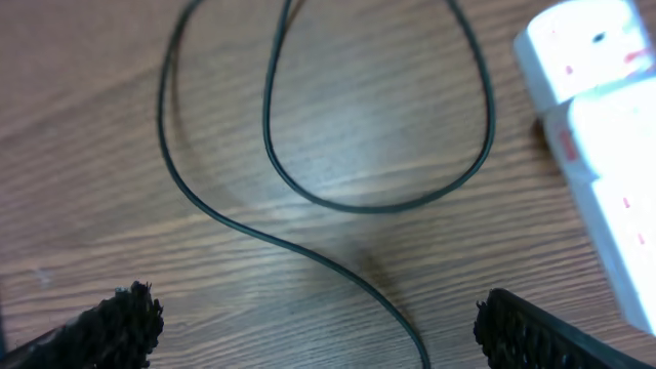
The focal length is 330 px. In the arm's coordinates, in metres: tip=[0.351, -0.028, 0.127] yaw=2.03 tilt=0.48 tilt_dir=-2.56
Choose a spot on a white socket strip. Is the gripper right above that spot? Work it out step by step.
White socket strip: at (605, 154)
Where the gripper would land: (337, 242)
Error right in the picture ≈ 0.139 m
Error up in the picture ≈ 0.054 m
Picture right, in the arm's axes = (cos(yaw), sin(yaw)) = (cos(2.03), sin(2.03)) = (-0.443, 0.896)
Picture up, in the arm's axes = (-sin(yaw), cos(yaw)) = (-0.896, -0.443)
Move = error right · picture right + error up · picture up = 0.139 · (-0.443, 0.896) + 0.054 · (-0.896, -0.443) = (-0.110, 0.101) m
Target = tip + move = (0.351, -0.028) + (-0.110, 0.101) = (0.241, 0.073) m
Length of the move = √((-0.110)² + 0.101²) = 0.149 m
Lined up (within 0.02 m)? 0.149 ≥ 0.02, so no
